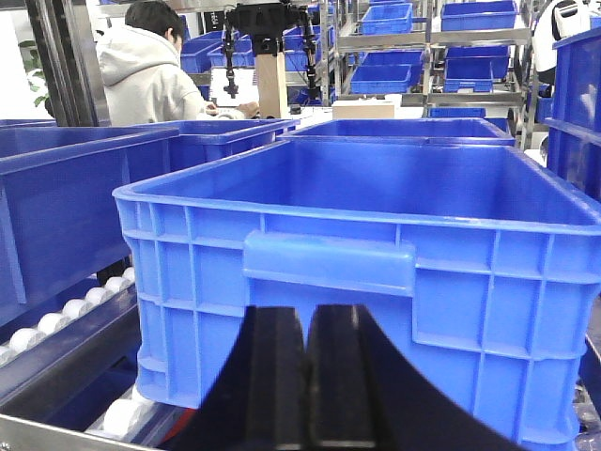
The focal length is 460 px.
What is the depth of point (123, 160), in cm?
64.2
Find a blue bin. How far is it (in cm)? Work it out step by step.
Position in the image: (466, 246)
Edge pixels: (131, 250), (590, 306)
Size in pixels = √((590 − 131)² + (306 − 250)²) = 462 px
Actual size ≈ 28.4 cm
Depth = focal length × actual size ÷ size in pixels = 460 × 28.4 ÷ 462 = 28.3 cm
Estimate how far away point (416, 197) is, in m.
0.65
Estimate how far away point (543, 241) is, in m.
0.25
